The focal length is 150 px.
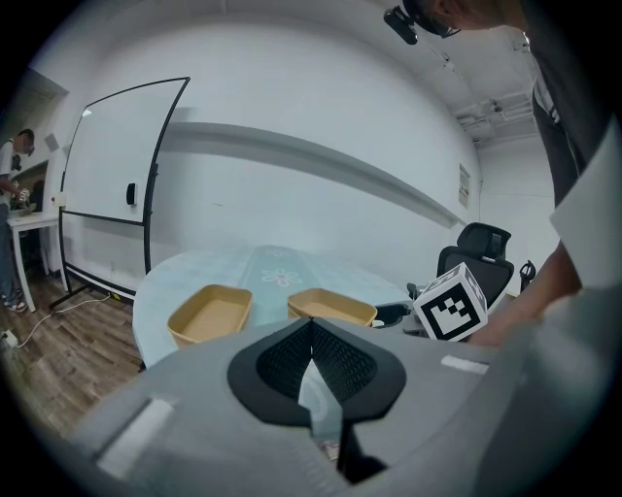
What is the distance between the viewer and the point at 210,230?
2.974 feet

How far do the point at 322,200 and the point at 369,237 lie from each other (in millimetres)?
536

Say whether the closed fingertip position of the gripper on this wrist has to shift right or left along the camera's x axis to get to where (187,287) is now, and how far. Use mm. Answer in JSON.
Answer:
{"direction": "left", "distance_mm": 334}

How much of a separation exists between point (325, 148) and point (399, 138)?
0.748m

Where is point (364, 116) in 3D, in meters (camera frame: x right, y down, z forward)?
(0.422, -1.003, 0.884)

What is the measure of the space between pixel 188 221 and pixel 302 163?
0.923 meters

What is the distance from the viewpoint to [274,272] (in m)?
0.573

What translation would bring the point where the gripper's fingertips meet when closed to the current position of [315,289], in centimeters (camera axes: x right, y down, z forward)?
(0.4, 5.9, 25.0)

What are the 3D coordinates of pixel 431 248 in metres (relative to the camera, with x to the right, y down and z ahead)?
(1.492, 0.046, 1.520)

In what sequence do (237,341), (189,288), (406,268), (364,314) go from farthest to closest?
(406,268), (189,288), (364,314), (237,341)

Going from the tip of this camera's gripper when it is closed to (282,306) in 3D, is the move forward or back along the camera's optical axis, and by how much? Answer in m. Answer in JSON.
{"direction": "forward", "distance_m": 0.245}

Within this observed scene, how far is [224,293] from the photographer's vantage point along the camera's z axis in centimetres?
30.0

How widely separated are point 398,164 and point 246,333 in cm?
142.8

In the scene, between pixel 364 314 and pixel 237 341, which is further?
pixel 364 314

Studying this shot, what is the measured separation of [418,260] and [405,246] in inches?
13.03

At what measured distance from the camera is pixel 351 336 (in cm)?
7.5

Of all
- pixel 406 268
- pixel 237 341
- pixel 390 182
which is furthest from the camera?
pixel 406 268

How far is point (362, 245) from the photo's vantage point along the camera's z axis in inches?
48.49

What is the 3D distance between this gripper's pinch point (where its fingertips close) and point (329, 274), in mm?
580

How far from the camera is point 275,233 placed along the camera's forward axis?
1.029 m

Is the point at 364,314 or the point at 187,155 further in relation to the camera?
the point at 187,155

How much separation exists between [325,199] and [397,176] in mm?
652

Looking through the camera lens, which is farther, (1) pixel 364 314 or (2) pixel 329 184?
(2) pixel 329 184

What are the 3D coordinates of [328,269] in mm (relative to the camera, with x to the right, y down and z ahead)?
(89, 125, 749)

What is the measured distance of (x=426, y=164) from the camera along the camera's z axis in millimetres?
1116

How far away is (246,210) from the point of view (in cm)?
94.8

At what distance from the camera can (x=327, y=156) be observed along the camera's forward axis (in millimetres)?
992
